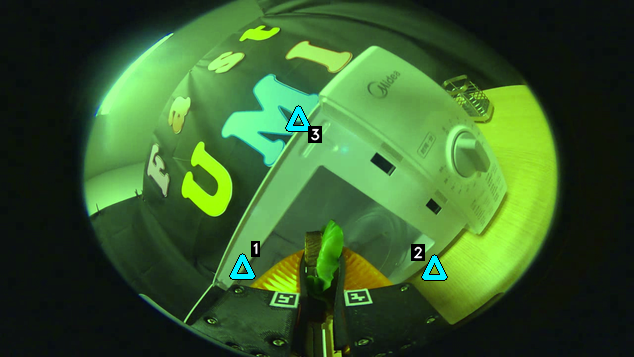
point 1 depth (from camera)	5.3 inches
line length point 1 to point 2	9.5 inches
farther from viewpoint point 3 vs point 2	point 3
